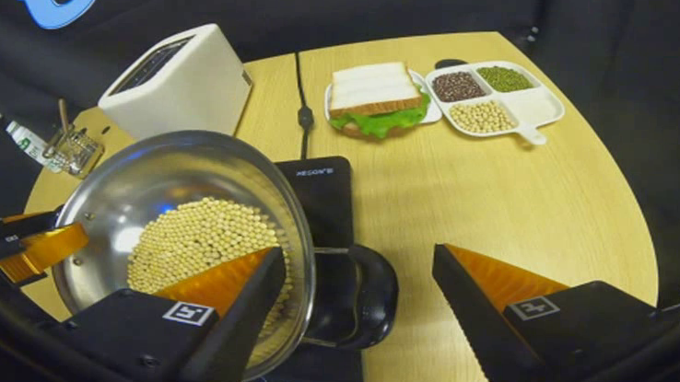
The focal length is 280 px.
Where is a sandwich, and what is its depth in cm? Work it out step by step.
Position in the image: (380, 101)
Edge pixels: (329, 107), (427, 95)
Apparent size = sqrt((427 - 329)^2 + (107 - 95)^2) = 99 px
Real size ≈ 10.6 cm
Depth = focal length * real size / apparent size = 280 * 10.6 / 99 = 30.0 cm
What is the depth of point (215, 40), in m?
0.285
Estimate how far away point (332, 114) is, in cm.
30.1
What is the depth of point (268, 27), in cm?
53.6
